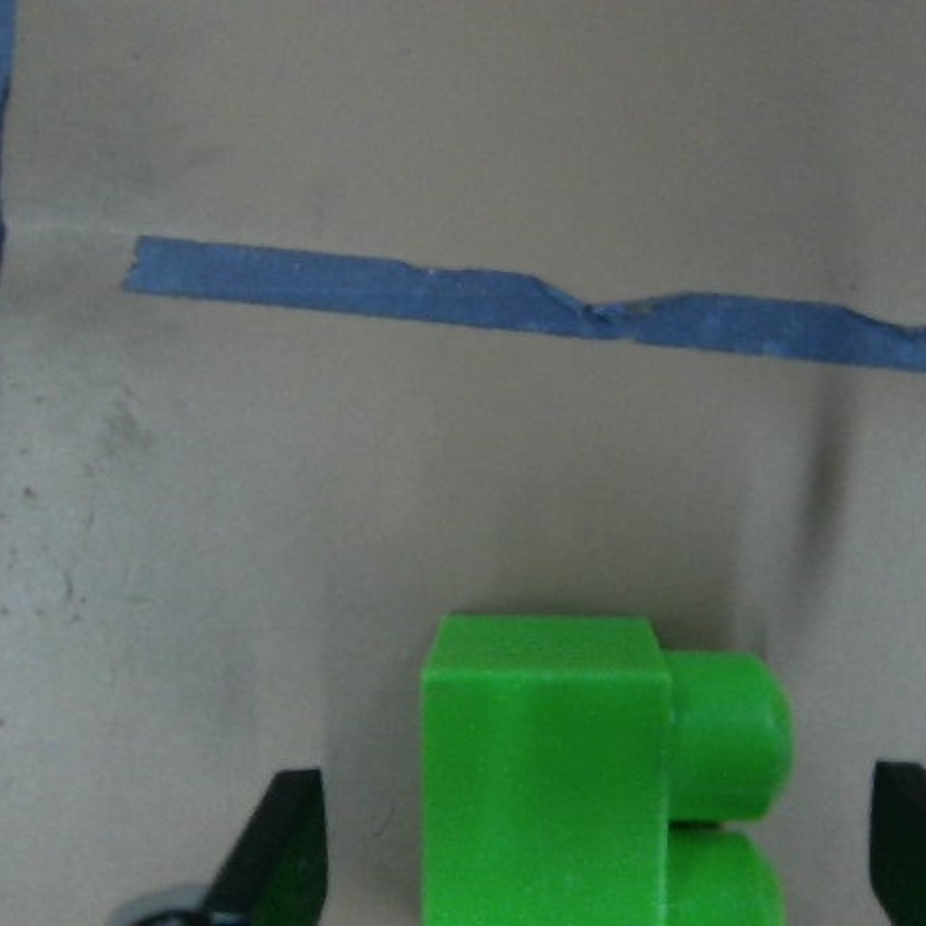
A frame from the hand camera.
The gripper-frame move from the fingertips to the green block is 0.4 cm left, 2.0 cm up and 2.6 cm back.
